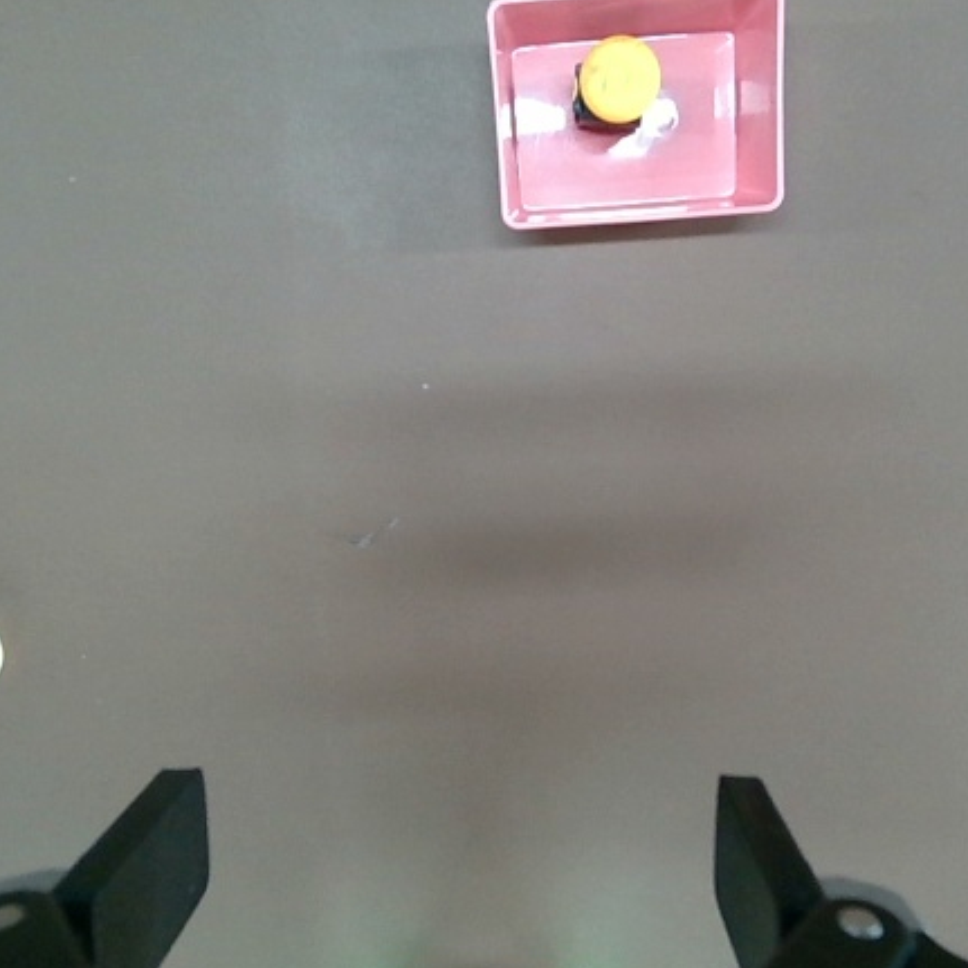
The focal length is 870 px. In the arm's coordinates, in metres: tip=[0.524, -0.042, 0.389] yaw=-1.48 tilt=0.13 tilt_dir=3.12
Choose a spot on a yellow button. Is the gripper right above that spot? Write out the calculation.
Yellow button: at (618, 84)
Spot straight below the gripper: (511, 424)
Gap right in the picture ≈ 0.056 m
Gap up in the picture ≈ 0.182 m
Picture right, in the arm's axes = (cos(yaw), sin(yaw)) = (cos(-1.48), sin(-1.48)) = (0.091, -0.996)
Picture up, in the arm's axes = (-sin(yaw), cos(yaw)) = (0.996, 0.091)
Move = gap right · picture right + gap up · picture up = 0.056 · (0.091, -0.996) + 0.182 · (0.996, 0.091) = (0.186, -0.039) m
Goal = tip + move = (0.524, -0.042) + (0.186, -0.039) = (0.710, -0.081) m
Length of the move = √(0.186² + (-0.039)²) = 0.190 m
Lined up (within 0.02 m)? 0.190 ≥ 0.02, so no
